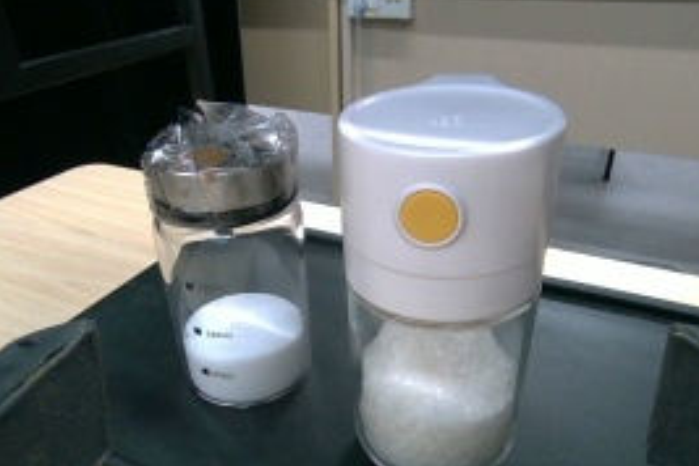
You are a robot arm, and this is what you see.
- How long is the smaller jar near (229, 270) please (cm)? No need to be exact. Answer in a sentence.
- That's around 13 cm.
- Is the breadth of the smaller jar near (229, 270) smaller than 10 cm? Return a boolean.
- true
- Could you tell me how far apart the white-capped shaker near (448, 276) and the smaller jar near (229, 270) really are (cm)? No need to be exact. Answer in a sentence.
- The distance is about 9 cm.
- whats closer to the camera the white-capped shaker near (448, 276) or the smaller jar near (229, 270)
Tell me briefly.
- The white-capped shaker, it seems.
